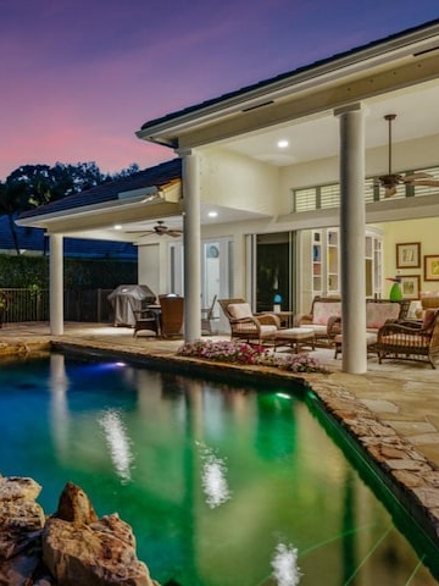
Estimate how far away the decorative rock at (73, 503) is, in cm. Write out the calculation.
Opposite edges: (54, 515), (96, 515)
Real size ≈ 23.9 cm
Size in the image = 96 − 54 = 42 px
Focal length ≈ 450 px
Distance = focal length × real size ÷ size in the image = 450 × 23.9 ÷ 42 = 256.1 cm
